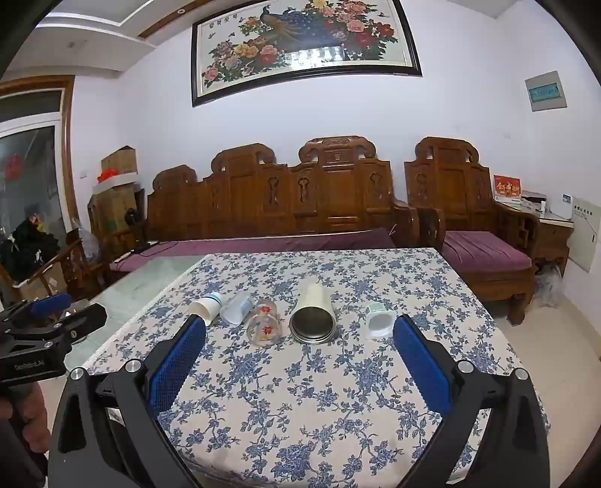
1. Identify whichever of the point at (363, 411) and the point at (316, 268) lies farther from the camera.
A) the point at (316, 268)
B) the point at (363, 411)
A
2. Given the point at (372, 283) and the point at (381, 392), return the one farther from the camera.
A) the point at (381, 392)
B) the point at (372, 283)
B
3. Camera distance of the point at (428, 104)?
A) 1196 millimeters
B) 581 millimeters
A
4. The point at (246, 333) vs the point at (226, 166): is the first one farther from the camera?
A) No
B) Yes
A
